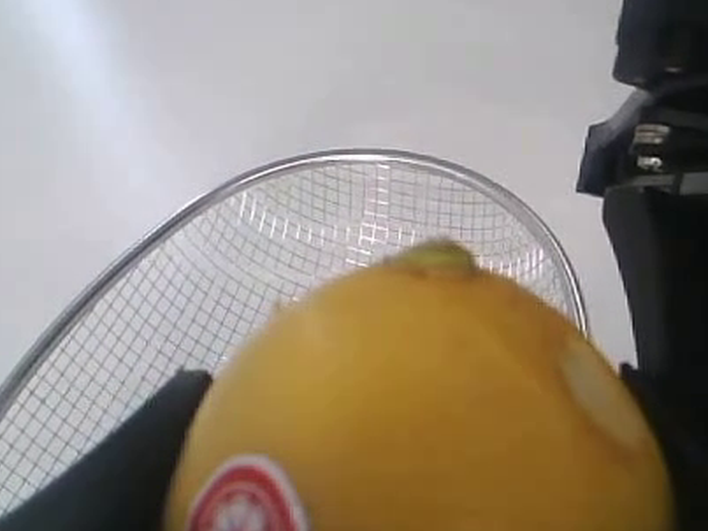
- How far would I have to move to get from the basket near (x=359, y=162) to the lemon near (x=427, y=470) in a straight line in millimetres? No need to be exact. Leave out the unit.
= 314
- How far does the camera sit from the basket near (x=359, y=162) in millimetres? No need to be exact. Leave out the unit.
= 386
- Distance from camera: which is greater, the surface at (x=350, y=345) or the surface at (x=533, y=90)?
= surface at (x=533, y=90)
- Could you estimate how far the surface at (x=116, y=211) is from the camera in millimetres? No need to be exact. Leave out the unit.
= 491
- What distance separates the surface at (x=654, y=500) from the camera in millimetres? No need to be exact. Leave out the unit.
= 86
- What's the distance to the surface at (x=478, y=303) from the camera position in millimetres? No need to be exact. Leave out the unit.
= 89
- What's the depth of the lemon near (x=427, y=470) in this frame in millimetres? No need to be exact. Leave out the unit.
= 79
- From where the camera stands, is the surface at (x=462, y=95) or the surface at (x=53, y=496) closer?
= surface at (x=53, y=496)
